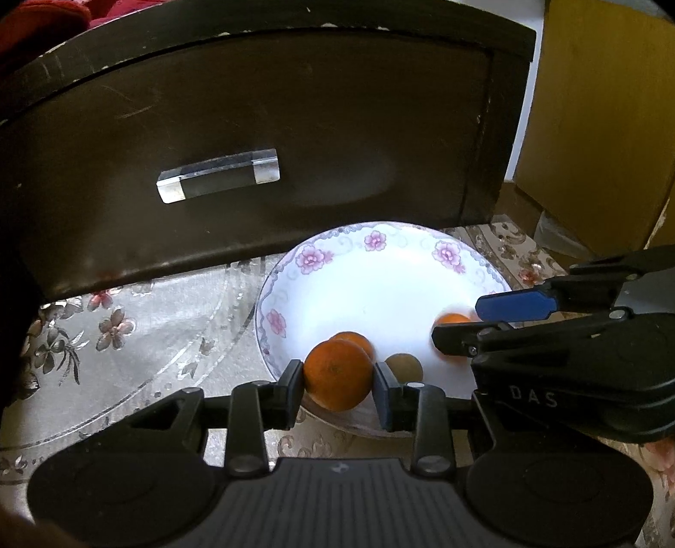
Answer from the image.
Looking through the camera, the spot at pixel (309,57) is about 18.0cm away.
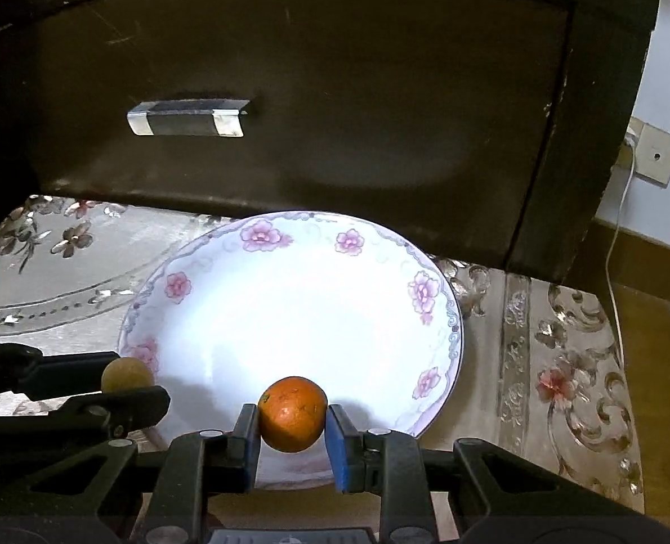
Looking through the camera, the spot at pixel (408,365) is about 20.9cm away.
